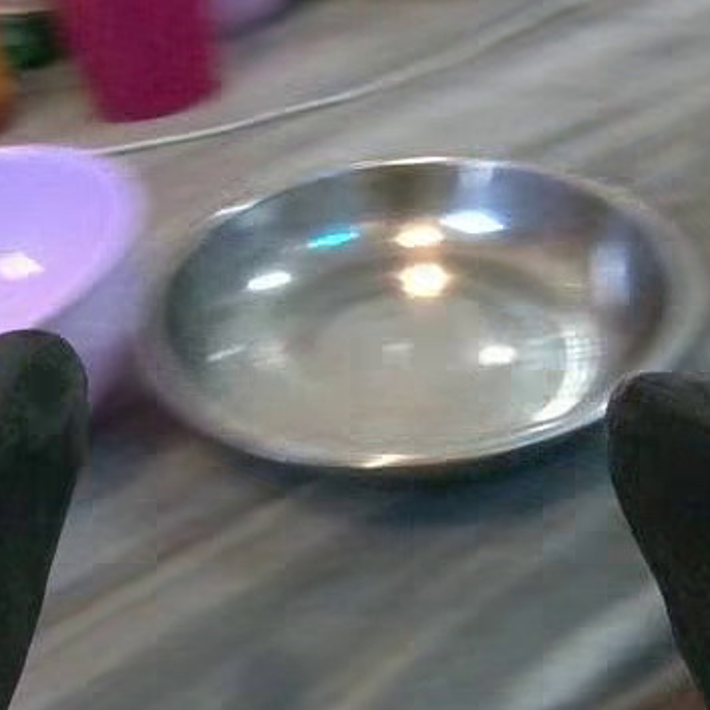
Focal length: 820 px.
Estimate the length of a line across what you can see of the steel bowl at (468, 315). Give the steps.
Real size ≈ 14.9 cm
Edge pixels: (149, 315), (700, 315)
Apparent size = 700 - 149 = 551 px
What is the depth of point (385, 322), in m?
0.27
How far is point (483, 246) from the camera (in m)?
0.28
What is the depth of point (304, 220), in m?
0.29
